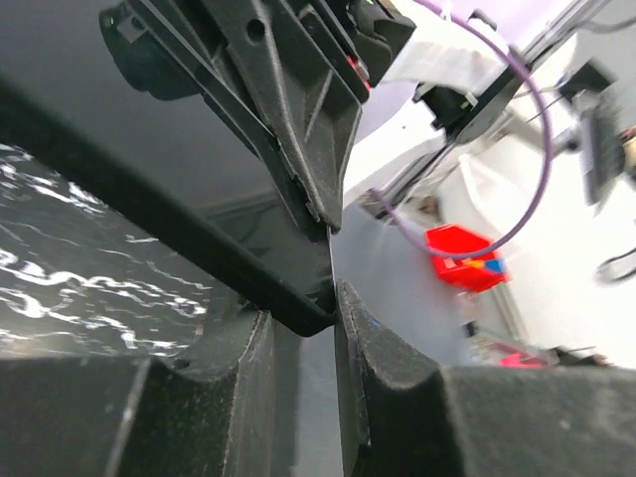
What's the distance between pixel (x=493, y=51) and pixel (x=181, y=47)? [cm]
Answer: 36.6 cm
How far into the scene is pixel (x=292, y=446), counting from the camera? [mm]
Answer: 476 mm
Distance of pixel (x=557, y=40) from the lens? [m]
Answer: 0.605 m
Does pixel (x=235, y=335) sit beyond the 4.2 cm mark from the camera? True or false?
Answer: true
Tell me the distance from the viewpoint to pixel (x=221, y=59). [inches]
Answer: 6.1 in
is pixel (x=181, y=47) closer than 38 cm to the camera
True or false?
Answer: true
